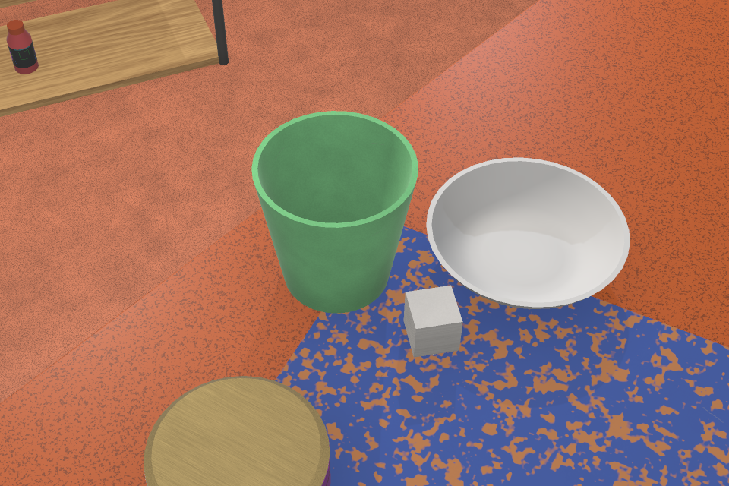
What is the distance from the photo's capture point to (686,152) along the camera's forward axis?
0.685 m

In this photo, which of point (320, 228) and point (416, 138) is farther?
point (416, 138)

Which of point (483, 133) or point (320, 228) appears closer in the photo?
point (320, 228)

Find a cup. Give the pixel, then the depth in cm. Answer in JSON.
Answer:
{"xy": [335, 189], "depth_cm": 61.0}

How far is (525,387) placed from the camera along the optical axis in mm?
563

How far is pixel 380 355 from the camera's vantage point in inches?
22.68

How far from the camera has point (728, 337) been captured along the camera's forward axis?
589 mm

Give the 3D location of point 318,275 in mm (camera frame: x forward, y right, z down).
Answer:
(563, -24, 17)

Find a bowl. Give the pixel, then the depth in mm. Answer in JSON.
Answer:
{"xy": [528, 232], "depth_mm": 630}

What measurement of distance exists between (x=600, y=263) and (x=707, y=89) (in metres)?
0.194

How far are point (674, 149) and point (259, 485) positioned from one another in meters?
0.356

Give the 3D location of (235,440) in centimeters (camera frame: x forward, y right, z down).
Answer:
(50.1, -5.9, 9.0)

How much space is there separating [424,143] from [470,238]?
0.089 metres

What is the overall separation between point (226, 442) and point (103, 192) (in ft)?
4.846

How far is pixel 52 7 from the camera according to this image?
2.266 meters

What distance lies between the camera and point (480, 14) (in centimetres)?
226.7

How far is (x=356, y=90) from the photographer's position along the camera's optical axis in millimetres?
2101

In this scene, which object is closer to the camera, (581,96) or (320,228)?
(320,228)

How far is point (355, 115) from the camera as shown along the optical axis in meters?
0.578
